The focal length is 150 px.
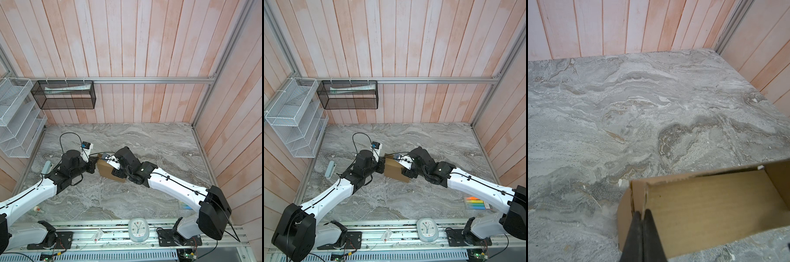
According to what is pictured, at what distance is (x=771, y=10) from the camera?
570 millimetres

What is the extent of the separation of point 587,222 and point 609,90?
11.22 inches

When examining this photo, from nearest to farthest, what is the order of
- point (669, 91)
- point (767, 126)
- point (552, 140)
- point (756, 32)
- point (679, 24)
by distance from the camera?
1. point (552, 140)
2. point (669, 91)
3. point (767, 126)
4. point (679, 24)
5. point (756, 32)

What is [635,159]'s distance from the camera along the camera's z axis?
29.4 centimetres

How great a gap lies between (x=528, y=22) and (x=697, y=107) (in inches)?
18.12

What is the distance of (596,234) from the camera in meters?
0.209

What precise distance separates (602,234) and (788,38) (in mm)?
765

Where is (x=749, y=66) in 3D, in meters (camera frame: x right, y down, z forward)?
(0.371, -0.254, 0.666)

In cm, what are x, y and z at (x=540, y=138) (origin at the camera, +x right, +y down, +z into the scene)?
(-22.5, 1.4, 25.5)

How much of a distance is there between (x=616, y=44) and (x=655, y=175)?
397mm

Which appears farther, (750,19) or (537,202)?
(750,19)

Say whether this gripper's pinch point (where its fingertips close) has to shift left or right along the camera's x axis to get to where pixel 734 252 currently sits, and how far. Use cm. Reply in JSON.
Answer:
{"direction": "right", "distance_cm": 13.7}

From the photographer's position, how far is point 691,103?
0.447m

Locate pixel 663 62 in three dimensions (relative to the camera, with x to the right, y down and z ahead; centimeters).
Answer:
(1.3, -22.5, 52.4)

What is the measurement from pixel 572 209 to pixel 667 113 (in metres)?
0.284

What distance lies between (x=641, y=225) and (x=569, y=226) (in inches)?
7.69

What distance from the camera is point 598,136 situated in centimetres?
29.5

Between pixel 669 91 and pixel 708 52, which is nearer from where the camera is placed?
pixel 669 91

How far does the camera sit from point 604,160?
0.273 metres

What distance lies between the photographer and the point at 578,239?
199 mm

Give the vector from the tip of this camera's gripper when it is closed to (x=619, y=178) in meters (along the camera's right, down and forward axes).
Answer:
(-0.063, 0.030, 0.170)

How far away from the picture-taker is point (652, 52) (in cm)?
54.0

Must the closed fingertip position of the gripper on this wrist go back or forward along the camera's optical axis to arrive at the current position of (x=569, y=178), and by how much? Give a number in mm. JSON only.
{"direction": "forward", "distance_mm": 142}

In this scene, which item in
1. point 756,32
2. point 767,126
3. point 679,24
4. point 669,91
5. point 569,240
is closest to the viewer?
point 569,240

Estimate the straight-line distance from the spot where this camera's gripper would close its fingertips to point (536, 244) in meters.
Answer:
0.202

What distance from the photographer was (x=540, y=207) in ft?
0.664

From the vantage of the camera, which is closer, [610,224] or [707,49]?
[610,224]
